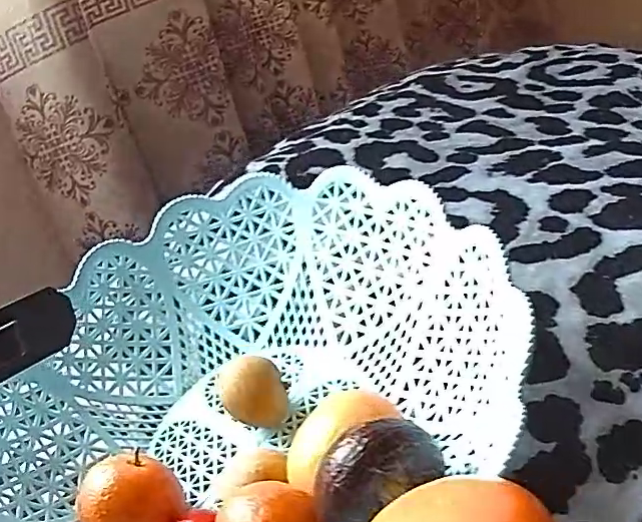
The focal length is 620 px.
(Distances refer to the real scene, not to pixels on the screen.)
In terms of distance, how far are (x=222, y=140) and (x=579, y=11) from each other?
1242mm

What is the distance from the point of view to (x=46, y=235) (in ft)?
2.378

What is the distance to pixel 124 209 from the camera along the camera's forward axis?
0.670 meters

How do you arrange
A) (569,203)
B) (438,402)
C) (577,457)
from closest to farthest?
(577,457), (438,402), (569,203)

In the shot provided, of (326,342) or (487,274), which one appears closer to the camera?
(487,274)

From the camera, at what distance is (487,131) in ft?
1.281

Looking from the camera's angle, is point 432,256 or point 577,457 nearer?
point 577,457

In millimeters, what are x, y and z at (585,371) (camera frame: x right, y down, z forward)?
(100, 40, 215)

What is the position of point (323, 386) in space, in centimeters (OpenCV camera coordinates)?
(0.0, 5.1, 25.0)

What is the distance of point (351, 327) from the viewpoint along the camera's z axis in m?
0.264

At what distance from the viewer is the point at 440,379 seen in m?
0.218

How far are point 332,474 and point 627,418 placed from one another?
0.112 metres

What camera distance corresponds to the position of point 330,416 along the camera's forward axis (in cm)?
19.3

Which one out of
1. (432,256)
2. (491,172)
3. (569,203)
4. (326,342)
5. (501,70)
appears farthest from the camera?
(501,70)

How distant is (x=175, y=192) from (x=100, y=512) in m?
0.595

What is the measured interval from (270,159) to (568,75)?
23.5 centimetres

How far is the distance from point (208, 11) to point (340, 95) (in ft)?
1.081

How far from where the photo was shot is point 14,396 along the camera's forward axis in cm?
23.9

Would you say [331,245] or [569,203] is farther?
[569,203]

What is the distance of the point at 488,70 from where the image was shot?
0.476m

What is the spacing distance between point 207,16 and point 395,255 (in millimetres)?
546

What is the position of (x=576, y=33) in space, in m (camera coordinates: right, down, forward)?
(0.670, -0.669, 1.551)

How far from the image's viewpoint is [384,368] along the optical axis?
246 mm
